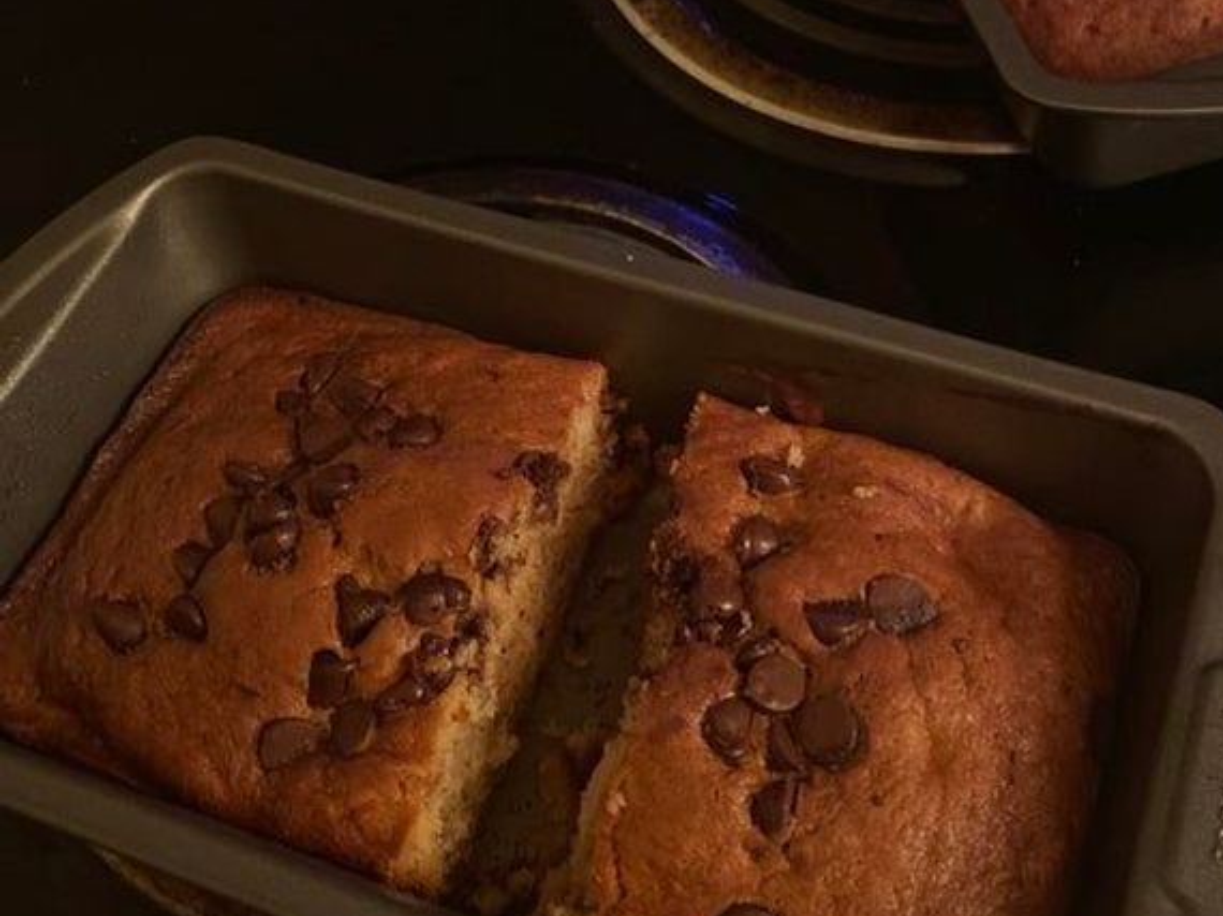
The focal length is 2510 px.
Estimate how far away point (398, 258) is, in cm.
49.8
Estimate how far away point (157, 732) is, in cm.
46.0
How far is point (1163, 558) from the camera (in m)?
0.47
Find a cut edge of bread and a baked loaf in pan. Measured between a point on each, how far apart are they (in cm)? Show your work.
Cut edge of bread: pixel (507, 655), depth ≈ 48.6 cm
Baked loaf in pan: pixel (852, 758), depth ≈ 44.5 cm
Difference across the image ≈ 6.8 cm
Depth difference = 48.6 - 44.5 = 4.1 cm
Distance = √(difference across the image² + depth difference²) = √(6.8² + 4.1²) = 7.9 cm
